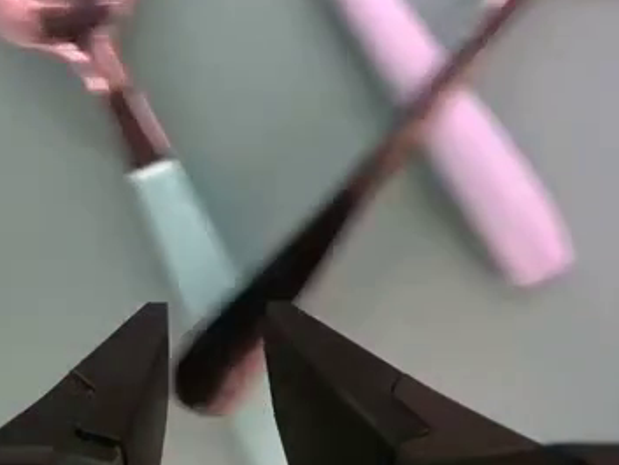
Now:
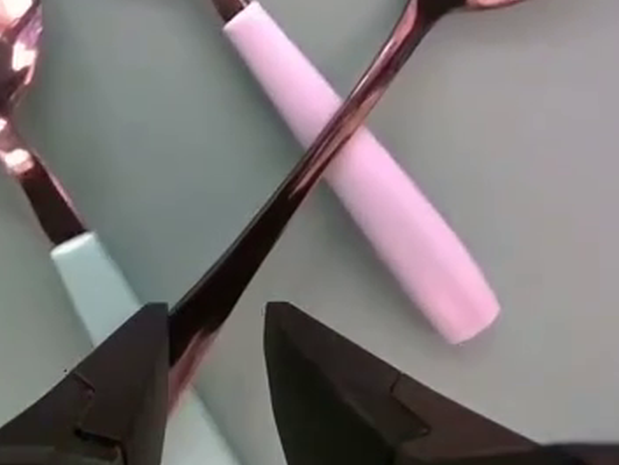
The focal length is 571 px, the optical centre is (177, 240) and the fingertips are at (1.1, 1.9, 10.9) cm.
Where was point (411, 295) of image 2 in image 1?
[480, 237]
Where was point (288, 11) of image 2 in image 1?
out of view
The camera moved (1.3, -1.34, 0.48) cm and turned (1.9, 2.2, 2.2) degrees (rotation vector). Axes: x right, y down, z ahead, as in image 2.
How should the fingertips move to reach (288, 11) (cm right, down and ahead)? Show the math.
In image 1: out of view, so can't triangulate
Depth by eye ≈ 12.4 cm
Right of the camera = (x - centre x) * depth / focal length = (288 - 177) * 12.4 / 571 = 2.4 cm
Down from the camera = (y - centre y) * depth / focal length = (11 - 240) * 12.4 / 571 = -5.0 cm
From the fingertips = (right, down, depth) - fingertips = (2.4, -5.0, 12.4) - (1.1, 1.9, 10.9) = (1.3, -6.9, 1.5) cm
Between the fingers? no
